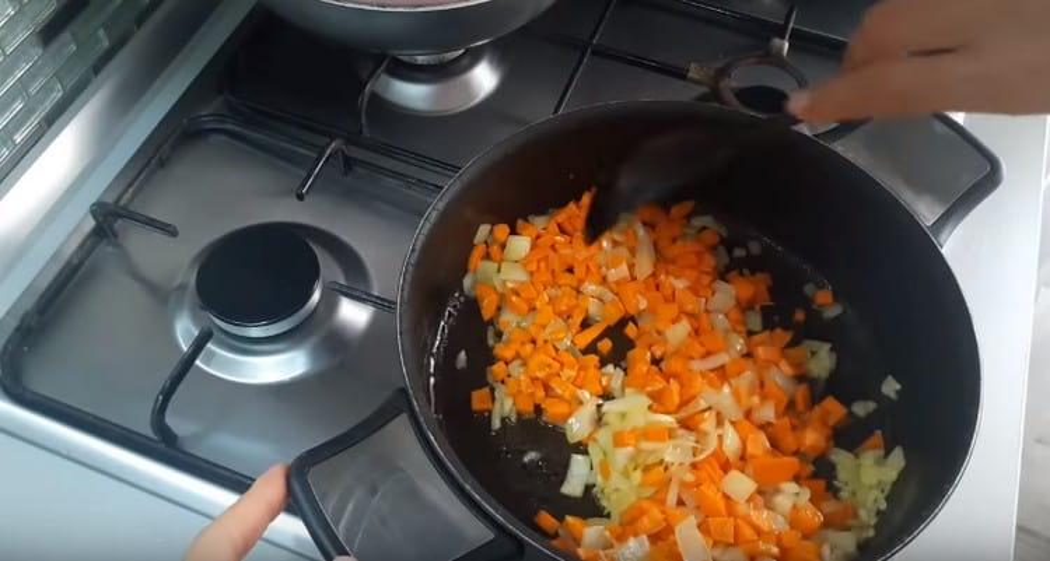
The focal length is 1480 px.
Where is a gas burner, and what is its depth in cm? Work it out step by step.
Position in the image: (286, 308)
Edge pixels: (172, 316), (370, 284)
Span in pixels = sqrt((370 - 172)^2 + (316 - 284)^2) = 201 px
Physical span ≈ 10.7 cm
Depth = focal length * physical span / span in pixels = 1480 * 10.7 / 201 = 78.8 cm
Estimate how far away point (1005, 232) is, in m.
0.83
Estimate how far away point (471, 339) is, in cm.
84.9
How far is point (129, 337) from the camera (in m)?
0.80
